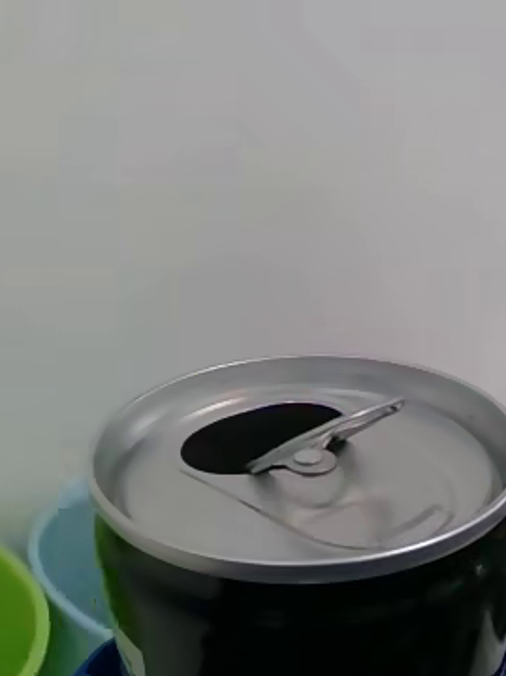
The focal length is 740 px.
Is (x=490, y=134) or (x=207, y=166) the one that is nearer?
(x=207, y=166)

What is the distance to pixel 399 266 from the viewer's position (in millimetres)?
486

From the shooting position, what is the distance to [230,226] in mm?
405

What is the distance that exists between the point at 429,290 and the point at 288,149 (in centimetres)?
15.9

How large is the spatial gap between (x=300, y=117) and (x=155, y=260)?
113mm

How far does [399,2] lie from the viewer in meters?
0.428

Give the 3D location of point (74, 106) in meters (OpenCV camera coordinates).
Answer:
(-0.078, -0.101, 0.341)

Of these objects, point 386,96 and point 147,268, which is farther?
point 386,96

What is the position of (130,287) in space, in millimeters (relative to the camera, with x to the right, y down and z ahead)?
(-60, -25, 381)

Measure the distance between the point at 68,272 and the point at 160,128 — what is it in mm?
81

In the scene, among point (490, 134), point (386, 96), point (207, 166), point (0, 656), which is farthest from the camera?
point (490, 134)

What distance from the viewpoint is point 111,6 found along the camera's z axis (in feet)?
1.116

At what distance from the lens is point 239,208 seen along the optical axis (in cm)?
40.4

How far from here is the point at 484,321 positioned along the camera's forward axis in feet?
1.824

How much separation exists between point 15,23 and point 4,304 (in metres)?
0.117

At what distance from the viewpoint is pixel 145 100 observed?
1.179ft

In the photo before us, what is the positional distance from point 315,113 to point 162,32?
9.8cm

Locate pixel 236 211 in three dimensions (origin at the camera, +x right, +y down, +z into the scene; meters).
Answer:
(-0.008, -0.067, 0.404)

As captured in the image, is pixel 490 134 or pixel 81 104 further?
pixel 490 134

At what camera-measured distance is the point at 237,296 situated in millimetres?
419

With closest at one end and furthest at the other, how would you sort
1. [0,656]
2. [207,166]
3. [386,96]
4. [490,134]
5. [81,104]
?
[0,656]
[81,104]
[207,166]
[386,96]
[490,134]

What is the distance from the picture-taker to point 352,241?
458 mm

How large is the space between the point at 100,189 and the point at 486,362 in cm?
34.4
